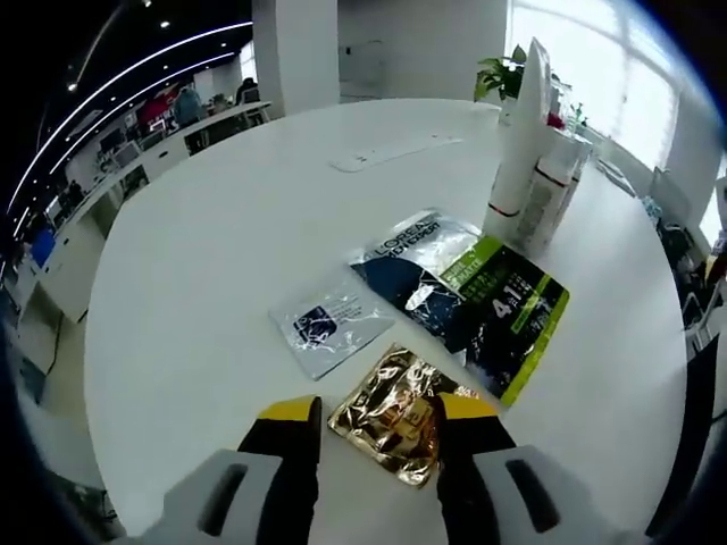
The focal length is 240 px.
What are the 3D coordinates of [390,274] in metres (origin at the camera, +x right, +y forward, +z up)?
(0.012, 0.175, 0.010)

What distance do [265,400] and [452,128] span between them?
0.645 metres

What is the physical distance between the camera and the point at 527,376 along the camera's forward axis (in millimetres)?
122

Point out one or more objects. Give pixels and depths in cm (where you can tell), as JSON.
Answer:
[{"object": "silver-and-navy sachet", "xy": [414, 256], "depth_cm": 18.5}, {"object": "round white counter", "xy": [215, 250], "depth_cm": 20.6}, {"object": "small clear sachet", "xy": [329, 324]}, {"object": "crinkled gold foil sachet", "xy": [392, 426], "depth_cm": 11.1}, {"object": "dark green-edged sachet", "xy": [500, 312], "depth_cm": 14.9}]

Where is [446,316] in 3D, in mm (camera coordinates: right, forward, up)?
(48, 152, -18)

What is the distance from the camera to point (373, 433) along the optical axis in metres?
0.109

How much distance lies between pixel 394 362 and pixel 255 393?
0.089 m

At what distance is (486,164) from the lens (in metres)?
0.335

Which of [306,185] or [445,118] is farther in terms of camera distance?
[445,118]

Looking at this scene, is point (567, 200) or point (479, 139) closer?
point (567, 200)

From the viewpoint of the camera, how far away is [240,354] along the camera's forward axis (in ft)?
0.461

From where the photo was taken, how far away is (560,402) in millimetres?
112

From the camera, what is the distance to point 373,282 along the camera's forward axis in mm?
172

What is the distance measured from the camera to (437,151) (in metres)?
0.353

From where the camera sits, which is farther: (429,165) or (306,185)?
(429,165)

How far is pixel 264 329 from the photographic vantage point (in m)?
0.153

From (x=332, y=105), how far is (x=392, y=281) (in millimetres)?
2790

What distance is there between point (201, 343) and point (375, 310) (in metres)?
0.135
